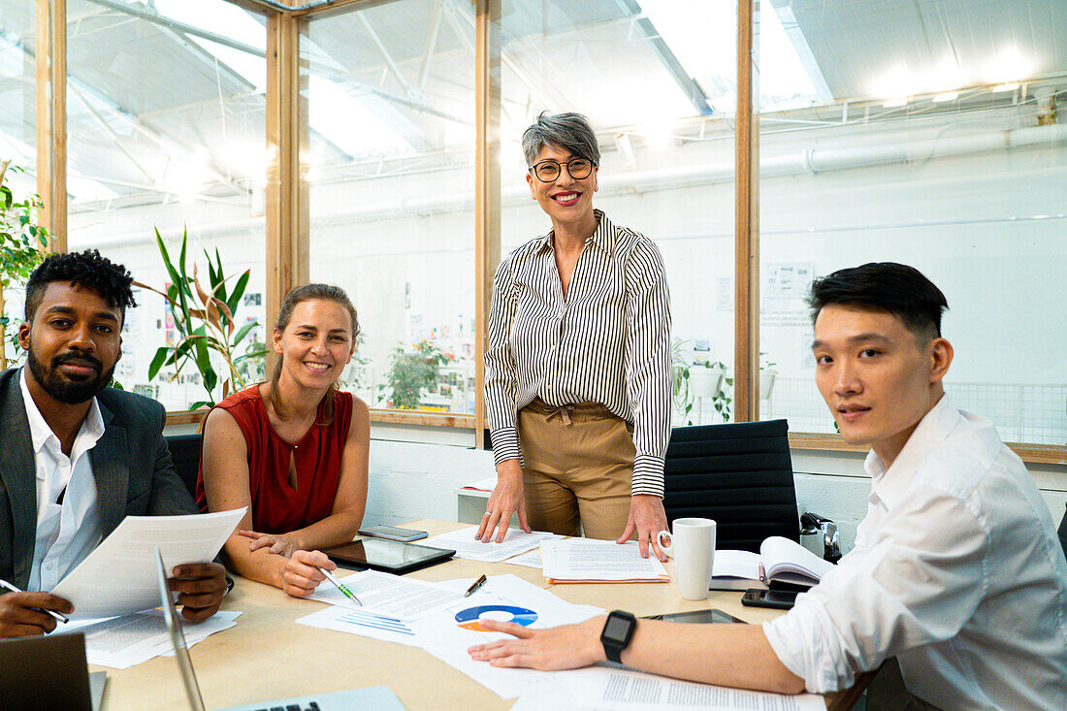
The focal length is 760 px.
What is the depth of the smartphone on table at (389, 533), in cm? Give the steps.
Endpoints: (360, 528), (426, 538)
Actual span ≈ 17.1 cm
Span in pixels = √((426 − 360)² + (538 − 528)²) = 67 px
Depth = focal length × actual span / span in pixels = 760 × 17.1 / 67 = 194.0 cm
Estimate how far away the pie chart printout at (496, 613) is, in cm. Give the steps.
Endpoints: (455, 620), (536, 612)
Actual span ≈ 13.6 cm
Span in pixels = √((536 − 455)² + (620 − 612)²) = 81 px
Depth = focal length × actual span / span in pixels = 760 × 13.6 / 81 = 127.6 cm
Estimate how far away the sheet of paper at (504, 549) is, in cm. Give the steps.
Endpoints: (424, 544), (562, 536)
Actual span ≈ 33.3 cm
Span in pixels = √((562 − 424)² + (544 − 536)²) = 138 px
Depth = focal length × actual span / span in pixels = 760 × 33.3 / 138 = 183.4 cm
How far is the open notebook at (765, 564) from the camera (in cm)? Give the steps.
Endpoints: (713, 567), (834, 564)
Actual span ≈ 24.1 cm
Span in pixels = √((834 − 713)² + (567 − 564)²) = 121 px
Depth = focal length × actual span / span in pixels = 760 × 24.1 / 121 = 151.4 cm
